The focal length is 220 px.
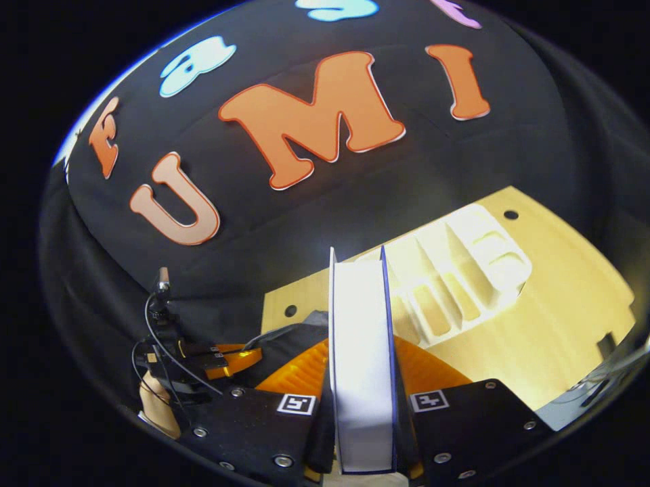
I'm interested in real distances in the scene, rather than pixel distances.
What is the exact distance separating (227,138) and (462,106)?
0.591 m

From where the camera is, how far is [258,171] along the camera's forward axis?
0.477 m

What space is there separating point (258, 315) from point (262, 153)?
0.751 m

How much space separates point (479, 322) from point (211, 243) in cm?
78.1

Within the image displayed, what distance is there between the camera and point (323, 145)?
450 mm

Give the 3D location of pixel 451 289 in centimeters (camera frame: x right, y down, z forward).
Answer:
(33.4, 14.1, 49.7)

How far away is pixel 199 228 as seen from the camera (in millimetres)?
566

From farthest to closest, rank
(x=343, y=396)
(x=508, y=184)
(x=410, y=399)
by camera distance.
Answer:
1. (x=508, y=184)
2. (x=343, y=396)
3. (x=410, y=399)

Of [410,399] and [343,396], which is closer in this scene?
[410,399]

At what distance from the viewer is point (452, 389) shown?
60mm

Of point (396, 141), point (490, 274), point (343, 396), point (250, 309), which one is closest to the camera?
point (343, 396)

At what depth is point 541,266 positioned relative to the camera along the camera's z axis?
0.371m

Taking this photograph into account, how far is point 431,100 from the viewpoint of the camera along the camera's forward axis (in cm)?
36.9

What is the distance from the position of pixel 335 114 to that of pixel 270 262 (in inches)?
21.14

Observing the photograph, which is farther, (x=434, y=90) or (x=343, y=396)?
(x=434, y=90)

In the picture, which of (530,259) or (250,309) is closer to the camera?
(530,259)

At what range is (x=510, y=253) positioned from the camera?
1.090ft

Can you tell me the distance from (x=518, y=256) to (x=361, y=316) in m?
0.418

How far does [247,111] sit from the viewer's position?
0.374 meters

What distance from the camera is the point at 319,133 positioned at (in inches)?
16.81

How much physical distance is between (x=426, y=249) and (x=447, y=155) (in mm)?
314

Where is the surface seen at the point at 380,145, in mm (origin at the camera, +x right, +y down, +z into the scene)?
(124, -268, 463)

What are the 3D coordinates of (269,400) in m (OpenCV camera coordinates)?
(-0.027, 0.075, 0.068)
